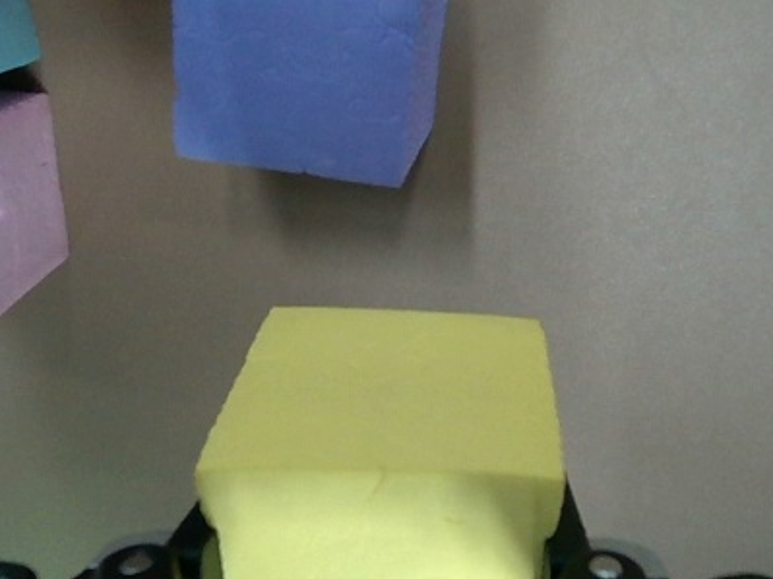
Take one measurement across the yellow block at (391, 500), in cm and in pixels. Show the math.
Actual span ≈ 5.9 cm
Edge pixels: (202, 500), (560, 500)
Apparent span = 560 - 202 = 358 px
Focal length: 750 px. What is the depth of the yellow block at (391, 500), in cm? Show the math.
Distance = focal length × actual span / apparent span = 750 × 5.9 / 358 = 12.4 cm
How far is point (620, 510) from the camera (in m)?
0.30
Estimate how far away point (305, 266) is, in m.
0.27
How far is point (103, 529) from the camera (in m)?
0.34
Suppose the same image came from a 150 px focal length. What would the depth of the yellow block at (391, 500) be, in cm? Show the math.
Distance = focal length × actual span / apparent span = 150 × 5.9 / 358 = 2.5 cm
